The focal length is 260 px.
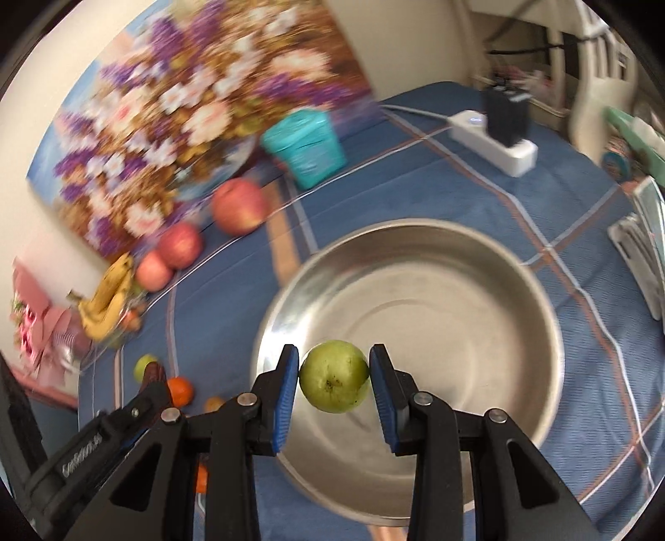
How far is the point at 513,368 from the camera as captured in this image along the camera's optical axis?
145 millimetres

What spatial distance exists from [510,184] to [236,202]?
12.77 inches

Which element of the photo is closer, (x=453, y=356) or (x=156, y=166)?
(x=453, y=356)

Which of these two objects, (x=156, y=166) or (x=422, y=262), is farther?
(x=156, y=166)

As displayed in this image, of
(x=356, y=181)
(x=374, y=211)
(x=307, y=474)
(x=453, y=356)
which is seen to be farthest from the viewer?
(x=356, y=181)

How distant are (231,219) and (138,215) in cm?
21.9

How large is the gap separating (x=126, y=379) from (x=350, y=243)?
455mm

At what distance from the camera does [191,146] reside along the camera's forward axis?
302mm

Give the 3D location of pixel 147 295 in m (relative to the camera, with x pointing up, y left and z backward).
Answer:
(-0.018, 0.351, -0.395)

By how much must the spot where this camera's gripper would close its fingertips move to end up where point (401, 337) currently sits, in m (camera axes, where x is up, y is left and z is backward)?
(-0.006, -0.056, -0.069)

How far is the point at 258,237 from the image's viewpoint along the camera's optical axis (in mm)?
318

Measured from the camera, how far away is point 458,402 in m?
0.156

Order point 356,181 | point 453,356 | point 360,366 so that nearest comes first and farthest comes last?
1. point 360,366
2. point 453,356
3. point 356,181

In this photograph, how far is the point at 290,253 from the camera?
0.903 feet

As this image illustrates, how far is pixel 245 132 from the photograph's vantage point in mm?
313

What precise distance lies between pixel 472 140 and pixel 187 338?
44.5 cm

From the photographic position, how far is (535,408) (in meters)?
0.112

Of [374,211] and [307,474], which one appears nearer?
[307,474]

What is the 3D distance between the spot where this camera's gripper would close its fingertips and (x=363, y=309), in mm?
98

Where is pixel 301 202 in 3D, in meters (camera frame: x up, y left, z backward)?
(0.108, 0.039, -0.317)

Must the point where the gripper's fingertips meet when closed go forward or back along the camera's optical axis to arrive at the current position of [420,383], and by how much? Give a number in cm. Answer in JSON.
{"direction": "forward", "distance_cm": 4.6}

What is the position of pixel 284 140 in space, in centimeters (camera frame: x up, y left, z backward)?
(17.2, 5.6, -26.4)

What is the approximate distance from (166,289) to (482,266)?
1.471 feet

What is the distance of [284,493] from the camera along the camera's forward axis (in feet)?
0.552

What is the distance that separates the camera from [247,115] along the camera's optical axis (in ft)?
0.969

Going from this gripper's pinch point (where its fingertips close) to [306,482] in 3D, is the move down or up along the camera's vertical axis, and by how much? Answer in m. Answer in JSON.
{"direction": "down", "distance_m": 0.104}

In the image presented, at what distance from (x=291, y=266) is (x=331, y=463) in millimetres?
193
